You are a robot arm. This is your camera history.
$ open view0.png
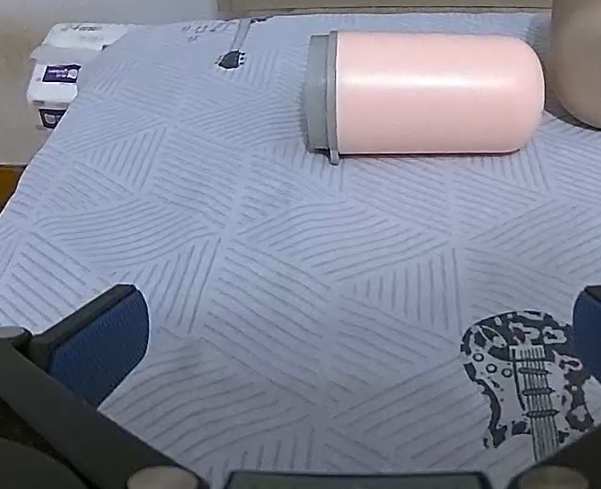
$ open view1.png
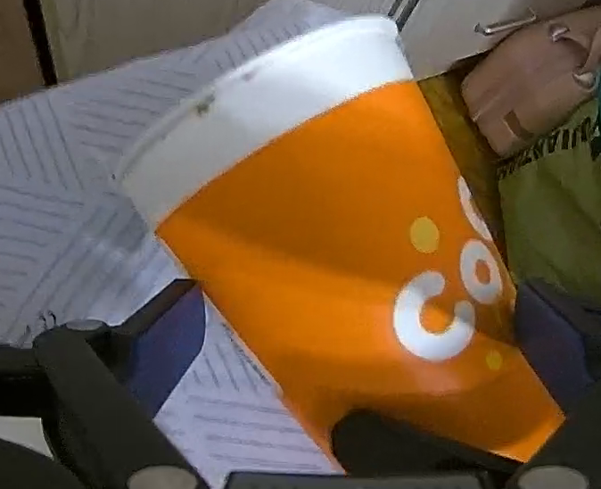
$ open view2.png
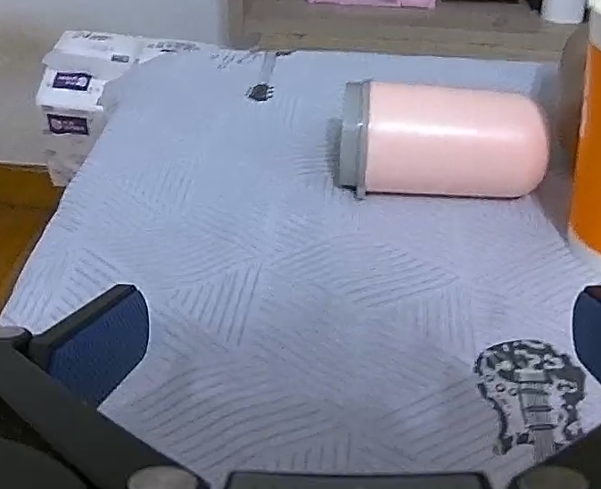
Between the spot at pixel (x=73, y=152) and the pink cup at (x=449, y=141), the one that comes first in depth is the pink cup at (x=449, y=141).
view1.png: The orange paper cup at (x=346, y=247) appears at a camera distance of 14 centimeters.
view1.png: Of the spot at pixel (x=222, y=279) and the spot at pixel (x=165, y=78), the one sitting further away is the spot at pixel (x=165, y=78).
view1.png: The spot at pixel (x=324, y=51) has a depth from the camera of 14 centimeters.
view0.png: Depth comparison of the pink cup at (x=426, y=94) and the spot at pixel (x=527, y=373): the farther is the pink cup at (x=426, y=94).
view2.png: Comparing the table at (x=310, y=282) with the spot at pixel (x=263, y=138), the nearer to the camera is the table at (x=310, y=282).
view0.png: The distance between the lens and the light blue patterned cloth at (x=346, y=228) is 30 centimeters.
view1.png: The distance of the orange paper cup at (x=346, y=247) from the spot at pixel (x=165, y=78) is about 12 centimeters.
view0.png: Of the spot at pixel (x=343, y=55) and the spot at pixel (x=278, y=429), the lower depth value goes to the spot at pixel (x=278, y=429).
